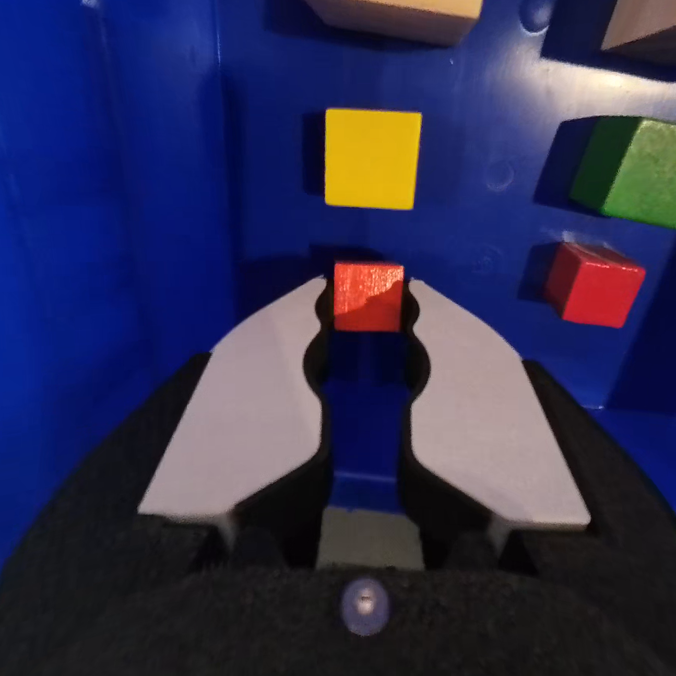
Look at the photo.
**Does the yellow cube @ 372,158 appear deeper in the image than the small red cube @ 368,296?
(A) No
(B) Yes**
(A) No

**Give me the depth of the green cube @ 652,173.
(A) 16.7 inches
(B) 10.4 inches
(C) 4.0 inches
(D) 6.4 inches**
(C) 4.0 inches

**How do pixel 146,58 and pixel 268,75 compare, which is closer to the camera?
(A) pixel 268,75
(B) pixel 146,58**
(B) pixel 146,58

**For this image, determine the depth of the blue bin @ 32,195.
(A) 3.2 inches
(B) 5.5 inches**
(A) 3.2 inches

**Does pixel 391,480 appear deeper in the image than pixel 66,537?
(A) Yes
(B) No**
(A) Yes

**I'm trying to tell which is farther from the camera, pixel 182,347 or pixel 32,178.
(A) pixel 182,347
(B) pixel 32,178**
(A) pixel 182,347

